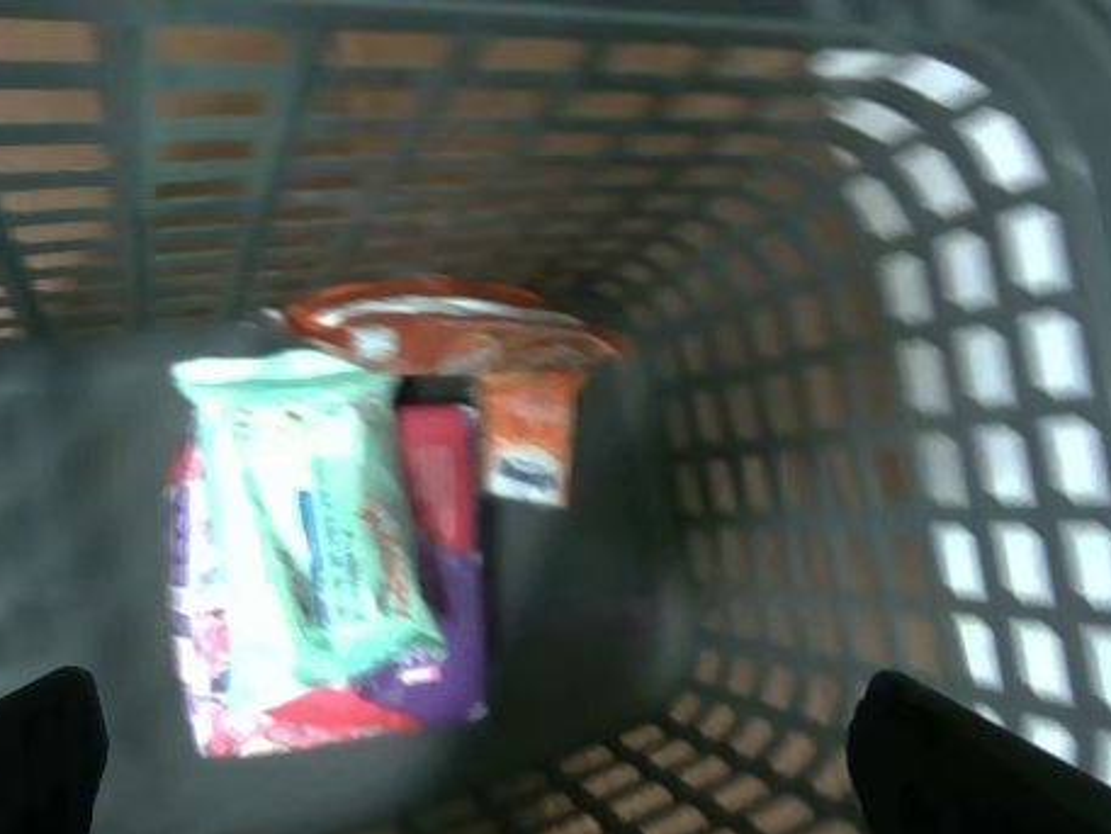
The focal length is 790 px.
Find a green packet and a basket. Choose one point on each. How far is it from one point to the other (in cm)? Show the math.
Green packet: pixel (309, 548), depth ≈ 29.0 cm
Basket: pixel (905, 365), depth ≈ 29.8 cm
Gap in the image plane ≈ 23.4 cm
Depth gap = 29.8 - 29.0 = 0.8 cm
Distance = sqrt(gap in the image plane^2 + depth gap^2) = sqrt(23.4^2 + 0.8^2) = 23.4 cm
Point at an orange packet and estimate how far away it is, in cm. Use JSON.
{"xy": [455, 322], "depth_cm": 34.8}
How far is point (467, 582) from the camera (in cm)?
33.2
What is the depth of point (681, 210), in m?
0.32
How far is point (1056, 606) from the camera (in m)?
0.27
